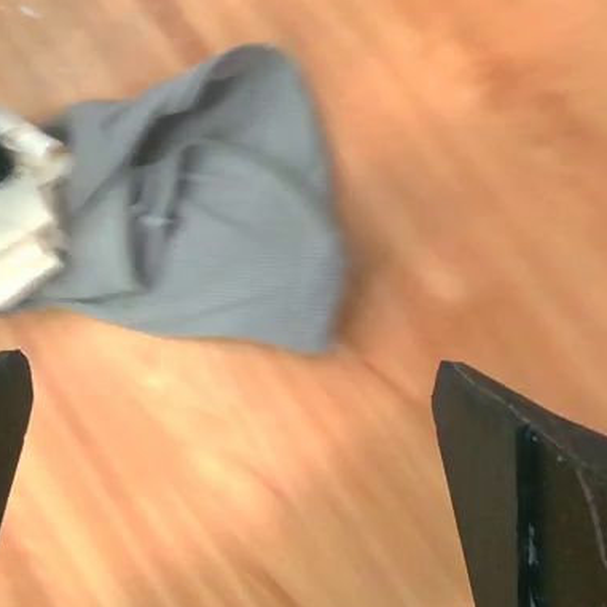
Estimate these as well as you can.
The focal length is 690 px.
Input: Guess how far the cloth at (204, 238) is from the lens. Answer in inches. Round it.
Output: 12 in
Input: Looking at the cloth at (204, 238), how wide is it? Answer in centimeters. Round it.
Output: 12 cm
